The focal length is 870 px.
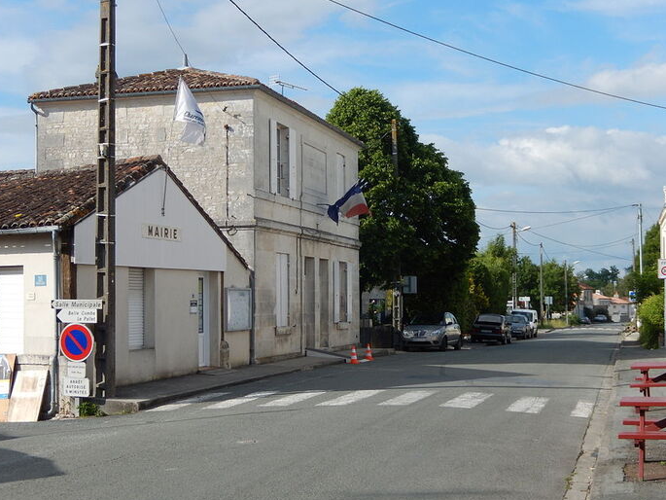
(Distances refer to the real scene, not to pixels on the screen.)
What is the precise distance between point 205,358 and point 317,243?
8615 millimetres

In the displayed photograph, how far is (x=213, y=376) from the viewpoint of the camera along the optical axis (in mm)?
19661

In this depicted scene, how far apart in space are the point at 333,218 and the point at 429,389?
12.8 metres

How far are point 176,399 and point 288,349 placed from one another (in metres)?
10.4

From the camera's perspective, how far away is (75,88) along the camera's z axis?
85.8ft

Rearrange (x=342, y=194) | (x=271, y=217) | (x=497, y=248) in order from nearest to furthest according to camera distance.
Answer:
1. (x=271, y=217)
2. (x=342, y=194)
3. (x=497, y=248)

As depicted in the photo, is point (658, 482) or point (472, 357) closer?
point (658, 482)

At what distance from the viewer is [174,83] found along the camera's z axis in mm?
24907

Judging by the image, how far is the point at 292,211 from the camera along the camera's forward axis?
26944mm

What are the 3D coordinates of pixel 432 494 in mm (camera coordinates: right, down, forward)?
(924, 2278, 8062)

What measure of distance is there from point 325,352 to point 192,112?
1197 centimetres

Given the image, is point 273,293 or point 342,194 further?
point 342,194

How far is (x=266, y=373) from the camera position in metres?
21.2

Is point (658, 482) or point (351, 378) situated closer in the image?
point (658, 482)

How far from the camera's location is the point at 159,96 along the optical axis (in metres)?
24.8

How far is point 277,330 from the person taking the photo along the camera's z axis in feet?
84.1

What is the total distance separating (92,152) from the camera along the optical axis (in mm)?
25579

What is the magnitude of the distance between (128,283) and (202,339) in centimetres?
428

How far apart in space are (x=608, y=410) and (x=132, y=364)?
9.16 m

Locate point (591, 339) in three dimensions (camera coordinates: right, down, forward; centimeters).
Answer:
(1488, 512, 4989)

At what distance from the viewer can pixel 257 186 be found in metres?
24.3

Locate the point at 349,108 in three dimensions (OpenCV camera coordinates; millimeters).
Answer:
(748, -6394, 39365)

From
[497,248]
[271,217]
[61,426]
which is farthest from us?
[497,248]
